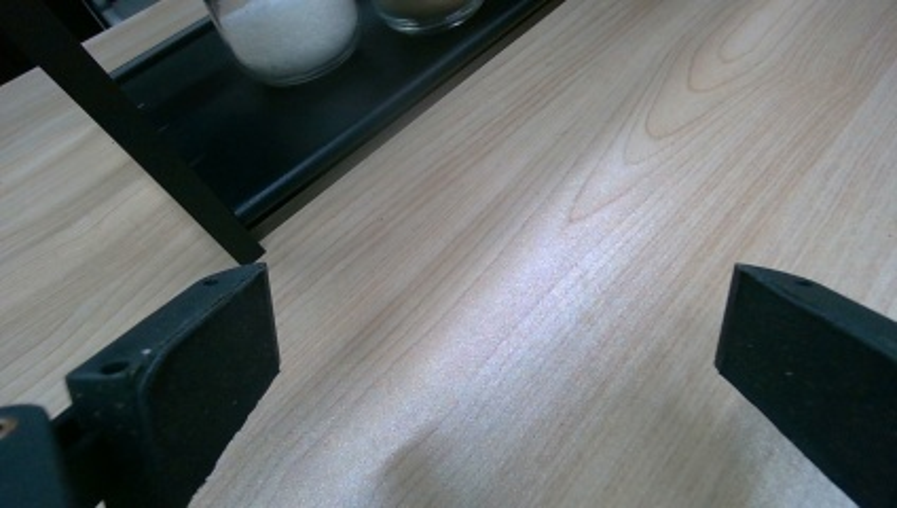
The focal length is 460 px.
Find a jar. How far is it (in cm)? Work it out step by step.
Pixel: (290, 37)
Edges: (227, 43), (354, 43)
Size in the image = 354 − 227 = 127 px
True size ≈ 5.7 cm
Distance from the camera = focal length × true size ÷ size in the image = 460 × 5.7 ÷ 127 = 20.6 cm
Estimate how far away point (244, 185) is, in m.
0.181
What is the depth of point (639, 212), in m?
0.141
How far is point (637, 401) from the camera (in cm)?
10.8
